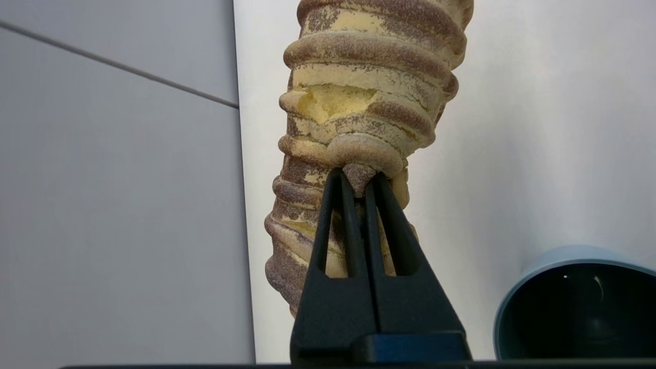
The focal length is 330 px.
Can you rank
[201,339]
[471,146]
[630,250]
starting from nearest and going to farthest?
[630,250] → [471,146] → [201,339]

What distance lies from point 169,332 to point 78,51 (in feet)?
0.836

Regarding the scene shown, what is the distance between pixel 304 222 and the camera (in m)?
0.121

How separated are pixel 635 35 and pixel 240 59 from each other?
14.79 inches

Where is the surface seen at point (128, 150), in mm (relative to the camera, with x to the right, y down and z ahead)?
(-184, -35, 295)

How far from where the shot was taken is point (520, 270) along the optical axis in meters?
0.224

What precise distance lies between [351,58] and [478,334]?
0.219 m

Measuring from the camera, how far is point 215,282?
344mm

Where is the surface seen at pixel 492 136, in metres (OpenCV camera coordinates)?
(0.117, -0.038, 0.241)

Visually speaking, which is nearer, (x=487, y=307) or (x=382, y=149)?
(x=382, y=149)

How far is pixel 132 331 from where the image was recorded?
0.899 ft

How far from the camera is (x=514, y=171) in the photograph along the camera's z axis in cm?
23.1

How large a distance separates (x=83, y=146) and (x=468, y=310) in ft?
1.075

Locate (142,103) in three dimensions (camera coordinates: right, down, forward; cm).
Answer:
(-18.1, -8.1, 31.1)

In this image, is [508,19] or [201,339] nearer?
[508,19]

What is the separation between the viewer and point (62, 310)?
240 millimetres

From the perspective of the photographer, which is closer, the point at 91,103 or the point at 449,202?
the point at 449,202

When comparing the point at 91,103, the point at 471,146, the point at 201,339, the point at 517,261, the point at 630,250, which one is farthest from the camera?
the point at 201,339

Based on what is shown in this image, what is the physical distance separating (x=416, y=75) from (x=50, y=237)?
0.280m

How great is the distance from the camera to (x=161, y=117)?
1.067ft

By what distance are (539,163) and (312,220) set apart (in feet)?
0.597

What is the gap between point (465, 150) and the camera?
0.251 meters

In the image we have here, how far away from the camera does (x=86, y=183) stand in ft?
0.868
